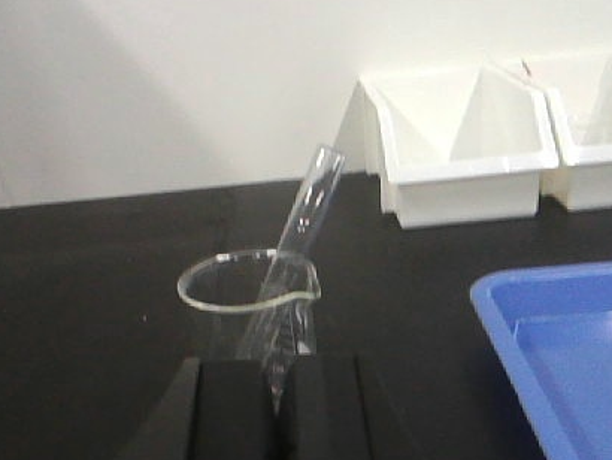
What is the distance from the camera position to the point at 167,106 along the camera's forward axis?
0.89 metres

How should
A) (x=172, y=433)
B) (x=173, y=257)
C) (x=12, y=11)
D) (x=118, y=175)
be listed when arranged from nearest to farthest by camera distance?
(x=172, y=433) → (x=173, y=257) → (x=12, y=11) → (x=118, y=175)

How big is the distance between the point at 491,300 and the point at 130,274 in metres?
0.34

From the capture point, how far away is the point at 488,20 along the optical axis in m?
0.86

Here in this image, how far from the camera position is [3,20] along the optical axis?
2.769 feet

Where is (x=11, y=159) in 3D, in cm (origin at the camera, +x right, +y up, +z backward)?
(-36.6, 8.8, -90.1)

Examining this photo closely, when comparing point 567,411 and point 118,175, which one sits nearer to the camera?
point 567,411

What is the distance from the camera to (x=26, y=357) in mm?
548

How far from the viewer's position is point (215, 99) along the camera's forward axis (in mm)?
887

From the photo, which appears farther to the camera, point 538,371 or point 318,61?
point 318,61

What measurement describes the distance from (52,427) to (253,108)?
51.8 centimetres

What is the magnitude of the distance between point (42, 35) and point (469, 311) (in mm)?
599

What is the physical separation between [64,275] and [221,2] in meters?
0.37

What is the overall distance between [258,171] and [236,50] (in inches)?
5.95

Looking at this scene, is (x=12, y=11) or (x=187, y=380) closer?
(x=187, y=380)

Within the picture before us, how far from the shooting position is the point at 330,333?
0.54 m

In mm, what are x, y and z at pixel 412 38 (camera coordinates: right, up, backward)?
(125, 225, -869)

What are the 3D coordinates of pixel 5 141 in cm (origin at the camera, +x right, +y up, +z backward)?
(-37.1, 10.9, -89.3)

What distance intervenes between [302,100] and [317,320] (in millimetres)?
402

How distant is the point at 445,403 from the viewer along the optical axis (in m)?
0.45

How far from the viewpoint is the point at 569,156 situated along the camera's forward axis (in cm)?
68.0

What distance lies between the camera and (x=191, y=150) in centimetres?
90.7

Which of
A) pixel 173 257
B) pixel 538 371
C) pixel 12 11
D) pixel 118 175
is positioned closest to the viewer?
pixel 538 371
